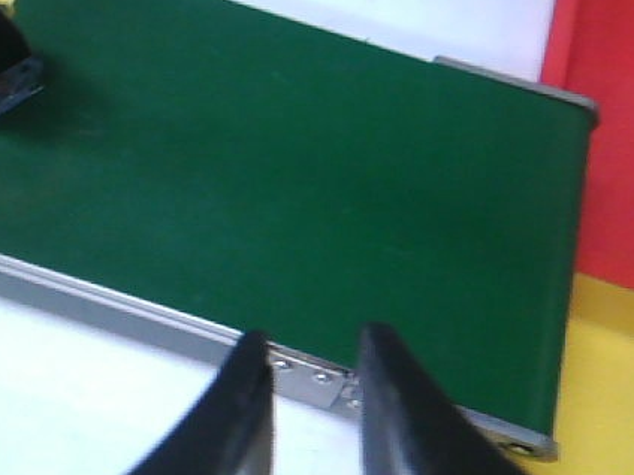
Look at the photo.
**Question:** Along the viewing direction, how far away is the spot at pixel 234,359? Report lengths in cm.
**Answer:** Around 10.1 centimetres.

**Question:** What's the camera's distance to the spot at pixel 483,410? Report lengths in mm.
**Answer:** Around 274 millimetres.

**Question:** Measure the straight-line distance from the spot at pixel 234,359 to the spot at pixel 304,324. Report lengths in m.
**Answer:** Around 0.178 metres.

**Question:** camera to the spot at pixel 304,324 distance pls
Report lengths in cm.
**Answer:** Around 27.8 centimetres.

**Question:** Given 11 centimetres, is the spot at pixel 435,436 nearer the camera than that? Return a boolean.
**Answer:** True

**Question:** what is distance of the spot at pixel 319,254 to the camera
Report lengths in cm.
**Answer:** Around 28.9 centimetres.

